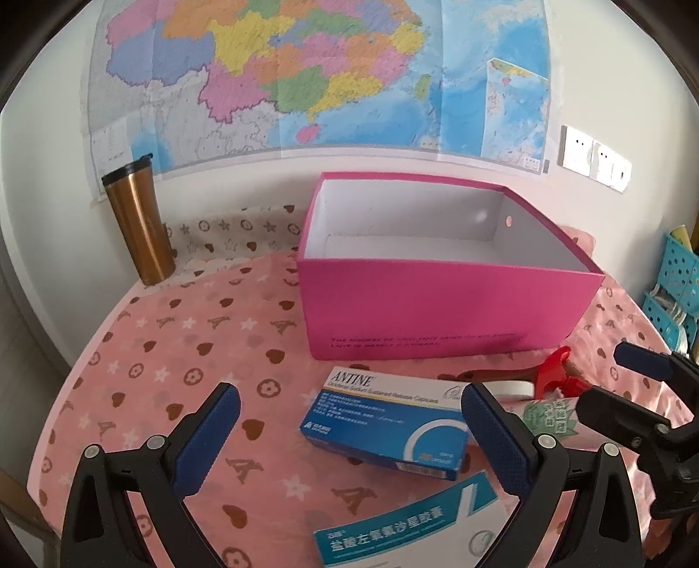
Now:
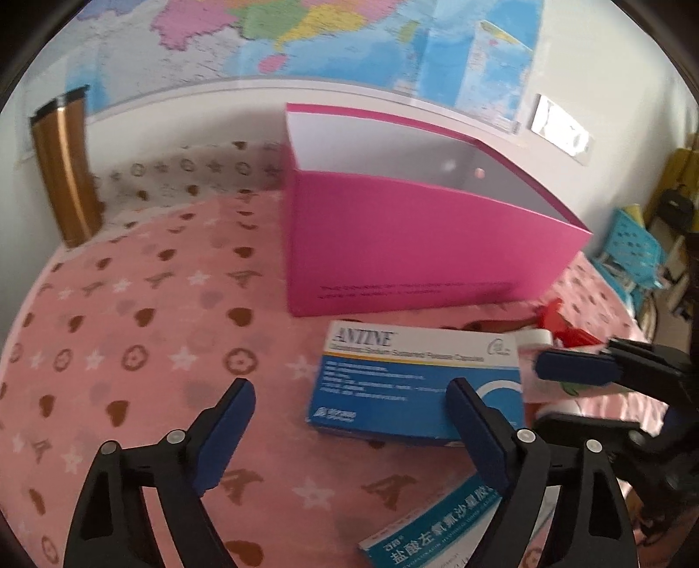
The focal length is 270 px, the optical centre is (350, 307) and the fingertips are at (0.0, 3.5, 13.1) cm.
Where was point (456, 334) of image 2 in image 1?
[423, 381]
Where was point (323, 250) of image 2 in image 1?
[327, 312]
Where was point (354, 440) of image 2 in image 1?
[338, 456]
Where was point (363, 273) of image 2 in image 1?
[366, 329]
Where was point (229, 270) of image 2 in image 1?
[272, 319]
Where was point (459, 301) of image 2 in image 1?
[462, 351]
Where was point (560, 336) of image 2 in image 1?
[558, 385]
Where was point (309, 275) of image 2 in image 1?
[319, 330]
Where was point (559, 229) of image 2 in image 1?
[572, 281]
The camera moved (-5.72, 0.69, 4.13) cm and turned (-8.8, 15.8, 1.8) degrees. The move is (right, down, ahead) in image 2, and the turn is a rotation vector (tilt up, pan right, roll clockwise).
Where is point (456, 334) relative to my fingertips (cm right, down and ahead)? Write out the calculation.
Same point in image 1: (423, 381)
Lens distortion: small
Corrected for the turn = (423, 381) rotated by (8.8, -15.8, -1.8) degrees = (347, 335)
Parallax in x = 347 - 456 = -109 px
Pixels from centre = 347 - 350 = -3 px
Depth = (focal length * move right - pixels from centre * move ahead) / parallax = (270 * (-5.72) - (-3) * 4.13) / (-109) = (-1544.4 - (-12.39)) / (-109) = -1532.01 / (-109) = 14.1 cm
Right of the camera ~ 5.8 cm
Down from the camera ~ 1.5 cm
Offset = (right, down, depth) - fingertips = (5.8, 1.5, 14.1) - (0.0, 3.5, 13.1) = (5.8, -2.0, 1.0) cm
Between the fingers? no
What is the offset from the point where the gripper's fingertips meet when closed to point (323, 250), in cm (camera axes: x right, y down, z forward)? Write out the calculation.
Same point in image 1: (327, 312)
Lens distortion: small
Corrected for the turn = (327, 312) rotated by (8.8, -15.8, -1.8) degrees = (247, 271)
Parallax in x = 247 - 323 = -76 px
Pixels from centre = 247 - 350 = -103 px
Depth = (focal length * move right - pixels from centre * move ahead) / parallax = (270 * (-5.72) - (-103) * 4.13) / (-76) = (-1544.4 - (-425.39)) / (-76) = -1119.01 / (-76) = 14.7 cm
Right of the camera = (x - centre x) * depth / focal length = (323 - 350) * 14.7 / 270 = -1.5 cm
Down from the camera = (y - centre y) * depth / focal length = (250 - 307) * 14.7 / 270 = -3.1 cm
Offset = (right, down, depth) - fingertips = (-1.5, -3.1, 14.7) - (0.0, 3.5, 13.1) = (-1.5, -6.6, 1.6) cm
Between the fingers? no
